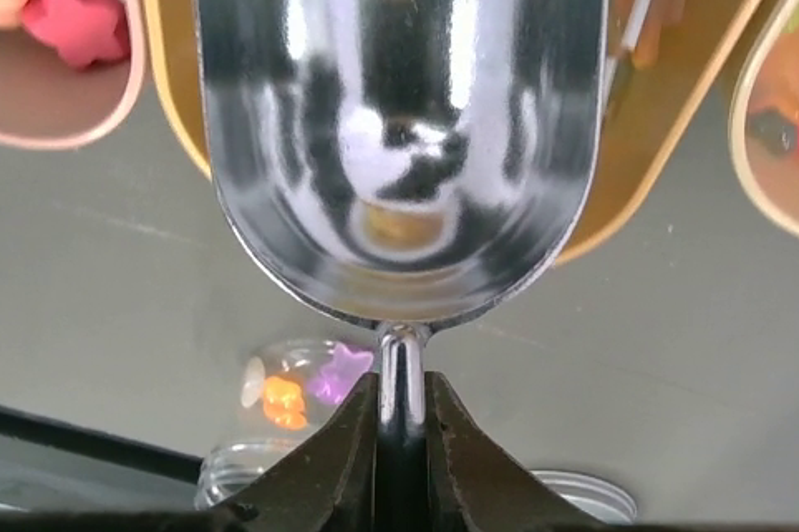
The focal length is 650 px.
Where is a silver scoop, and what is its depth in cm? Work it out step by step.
Position in the image: (401, 40)
Opposite edges: (211, 157), (594, 157)
Size in the image = 594 - 211 = 383 px
Real size ≈ 6.6 cm
Distance from the camera = focal length * real size / size in the image = 650 * 6.6 / 383 = 11.2 cm
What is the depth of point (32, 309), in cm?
28.2
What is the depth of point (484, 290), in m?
0.119
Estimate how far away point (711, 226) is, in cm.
19.3
